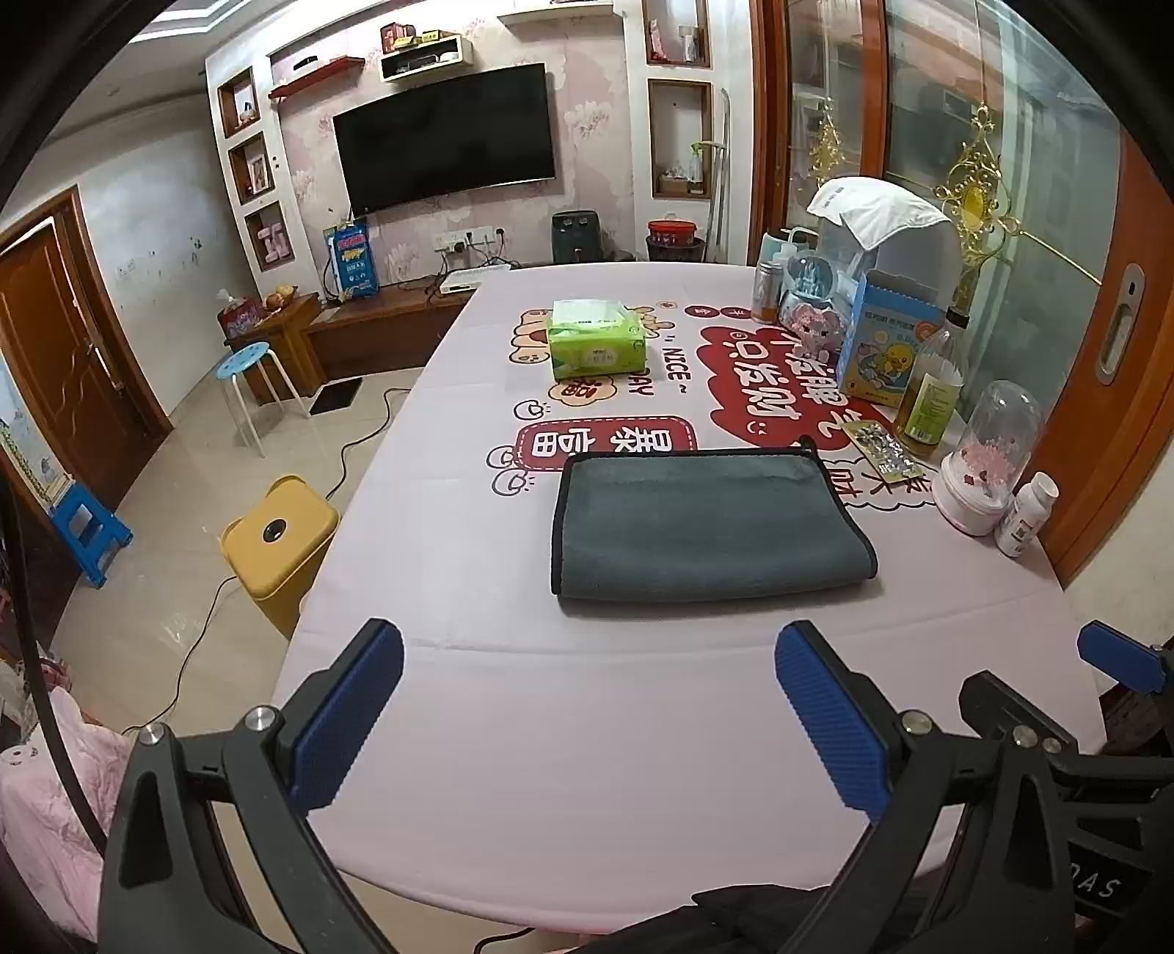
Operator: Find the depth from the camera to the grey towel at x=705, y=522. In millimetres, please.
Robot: That's 423 mm.
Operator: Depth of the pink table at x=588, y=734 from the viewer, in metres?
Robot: Roughly 0.305 m.
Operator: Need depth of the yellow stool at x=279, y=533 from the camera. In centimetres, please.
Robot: The depth is 87.3 cm.
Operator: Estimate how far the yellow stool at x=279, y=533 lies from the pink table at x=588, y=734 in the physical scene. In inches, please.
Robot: Somewhere around 36.0 in.
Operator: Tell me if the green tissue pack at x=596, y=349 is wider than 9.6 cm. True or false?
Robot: true
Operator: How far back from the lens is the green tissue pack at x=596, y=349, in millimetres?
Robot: 600 mm from the camera.
